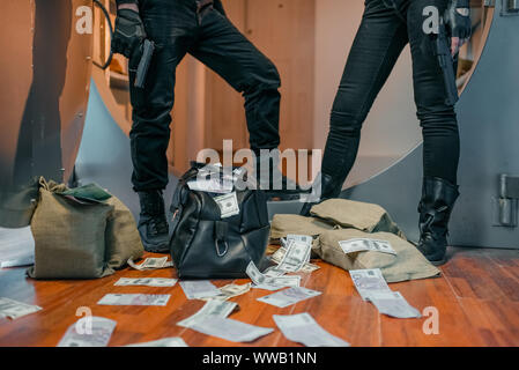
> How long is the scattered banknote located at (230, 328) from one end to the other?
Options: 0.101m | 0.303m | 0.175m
0.175m
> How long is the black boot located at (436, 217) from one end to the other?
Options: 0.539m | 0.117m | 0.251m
0.251m
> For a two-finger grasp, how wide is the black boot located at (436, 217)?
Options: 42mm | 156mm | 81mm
81mm
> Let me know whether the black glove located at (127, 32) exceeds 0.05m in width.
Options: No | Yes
Yes
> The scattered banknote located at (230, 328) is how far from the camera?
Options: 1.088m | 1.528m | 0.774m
1.528m
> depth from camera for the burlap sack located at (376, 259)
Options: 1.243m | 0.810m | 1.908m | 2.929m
1.908m
